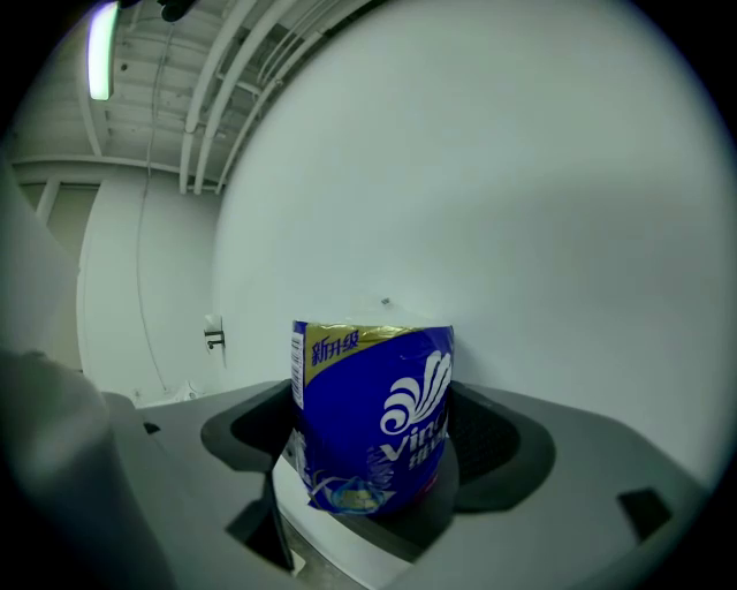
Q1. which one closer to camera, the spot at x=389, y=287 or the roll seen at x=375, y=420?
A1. the roll seen at x=375, y=420

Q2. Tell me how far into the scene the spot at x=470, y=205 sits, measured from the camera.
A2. about 0.113 meters

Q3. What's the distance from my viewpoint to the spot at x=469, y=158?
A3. about 0.111 meters

